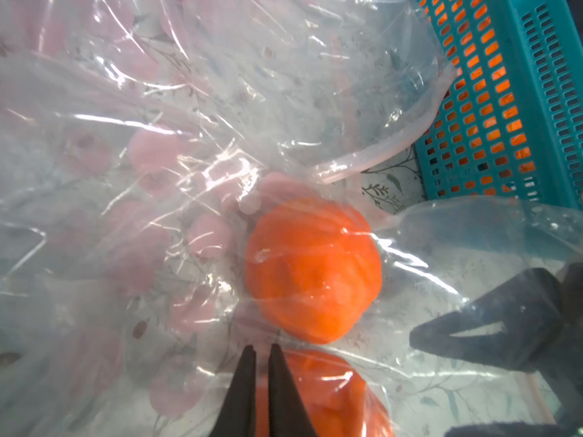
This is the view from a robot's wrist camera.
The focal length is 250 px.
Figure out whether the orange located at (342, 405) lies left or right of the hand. right
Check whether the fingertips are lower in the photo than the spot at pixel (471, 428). no
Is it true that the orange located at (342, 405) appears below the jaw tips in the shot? yes
